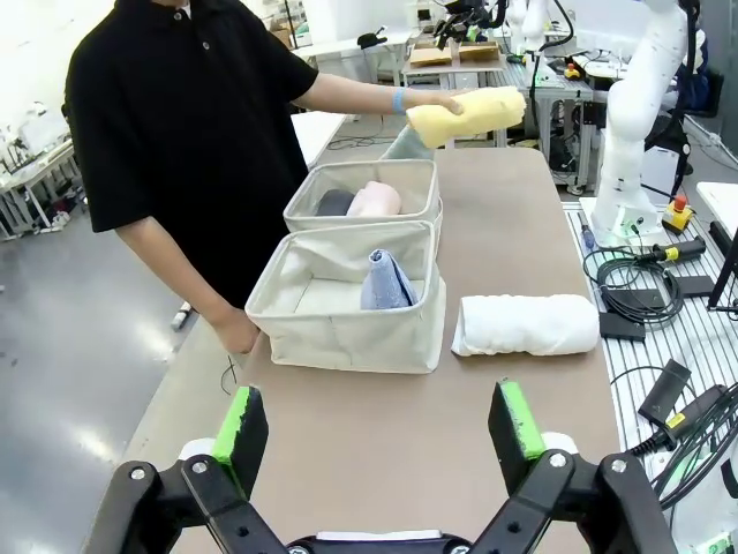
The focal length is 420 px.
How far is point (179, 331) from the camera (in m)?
2.123
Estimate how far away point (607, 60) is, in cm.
212.6
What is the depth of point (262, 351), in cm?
70.7
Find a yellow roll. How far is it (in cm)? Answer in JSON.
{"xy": [490, 109], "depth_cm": 75.6}
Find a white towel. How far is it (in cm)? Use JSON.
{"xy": [551, 326], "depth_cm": 56.0}
